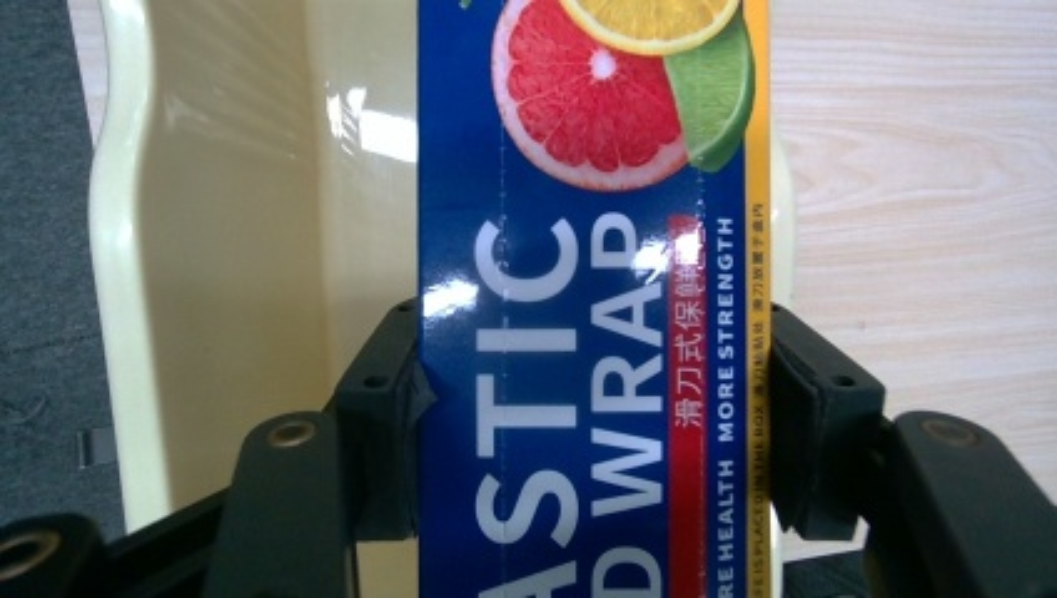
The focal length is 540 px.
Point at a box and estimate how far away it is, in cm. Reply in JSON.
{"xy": [597, 128], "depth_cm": 8.1}
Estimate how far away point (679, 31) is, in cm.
8.1
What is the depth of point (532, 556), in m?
0.079
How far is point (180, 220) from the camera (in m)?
0.137
